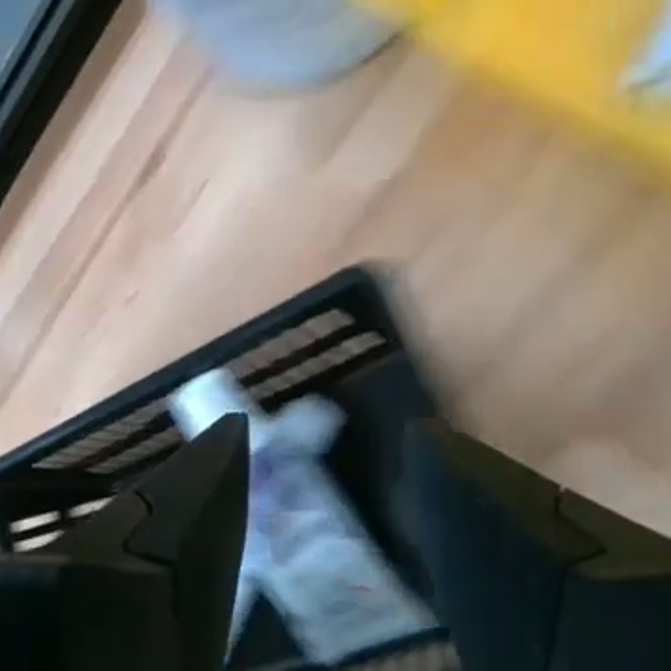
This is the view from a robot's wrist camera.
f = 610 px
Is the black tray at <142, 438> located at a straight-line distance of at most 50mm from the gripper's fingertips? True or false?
False
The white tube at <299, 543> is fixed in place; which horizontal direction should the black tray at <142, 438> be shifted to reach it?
Right
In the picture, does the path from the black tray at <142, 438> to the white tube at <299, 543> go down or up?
Down
